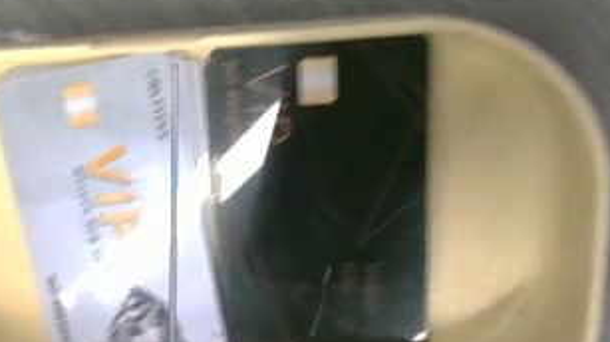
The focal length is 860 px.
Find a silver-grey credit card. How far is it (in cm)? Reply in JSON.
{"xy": [98, 213], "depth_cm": 24.3}
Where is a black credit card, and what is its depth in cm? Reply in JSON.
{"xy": [326, 203], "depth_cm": 22.6}
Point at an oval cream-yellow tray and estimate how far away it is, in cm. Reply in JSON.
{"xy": [555, 253], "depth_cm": 21.0}
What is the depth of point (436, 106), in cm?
21.3
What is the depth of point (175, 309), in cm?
24.7
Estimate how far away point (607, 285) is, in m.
0.220
